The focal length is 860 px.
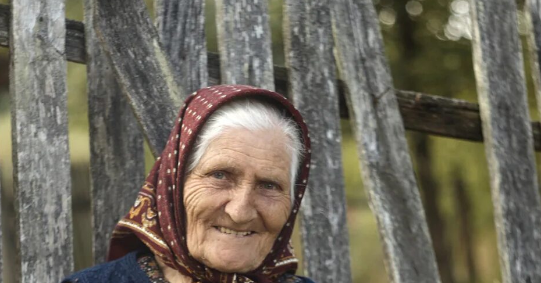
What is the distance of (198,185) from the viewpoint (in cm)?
238

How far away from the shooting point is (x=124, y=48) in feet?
8.98

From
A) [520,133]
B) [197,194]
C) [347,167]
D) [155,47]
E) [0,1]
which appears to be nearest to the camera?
[197,194]

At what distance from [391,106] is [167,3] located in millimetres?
919

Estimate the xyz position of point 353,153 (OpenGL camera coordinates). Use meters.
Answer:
(0.66, -0.10, -6.76)

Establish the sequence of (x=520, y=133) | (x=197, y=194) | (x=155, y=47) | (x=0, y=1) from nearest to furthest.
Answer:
1. (x=197, y=194)
2. (x=155, y=47)
3. (x=520, y=133)
4. (x=0, y=1)

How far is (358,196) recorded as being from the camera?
21.6 ft

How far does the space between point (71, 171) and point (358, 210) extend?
104 inches

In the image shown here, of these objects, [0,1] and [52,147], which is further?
[0,1]

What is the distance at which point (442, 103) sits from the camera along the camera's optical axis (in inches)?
133

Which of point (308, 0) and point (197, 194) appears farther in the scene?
point (308, 0)

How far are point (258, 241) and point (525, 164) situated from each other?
1.40 meters

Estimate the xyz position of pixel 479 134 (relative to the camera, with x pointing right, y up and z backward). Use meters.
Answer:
(0.83, 0.03, -3.43)

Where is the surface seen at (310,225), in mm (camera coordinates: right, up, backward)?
(138, -293, -2980)

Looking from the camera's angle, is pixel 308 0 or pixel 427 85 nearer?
pixel 308 0

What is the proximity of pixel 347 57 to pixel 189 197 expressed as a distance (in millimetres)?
1044

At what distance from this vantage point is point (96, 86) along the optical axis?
2767mm

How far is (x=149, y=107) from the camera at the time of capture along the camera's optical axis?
275 centimetres

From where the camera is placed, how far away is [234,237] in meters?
2.37

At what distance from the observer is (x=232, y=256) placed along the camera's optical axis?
7.72 feet

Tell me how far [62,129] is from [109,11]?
16.3 inches

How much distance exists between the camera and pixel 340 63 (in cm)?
318

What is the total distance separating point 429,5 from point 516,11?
2.26 metres
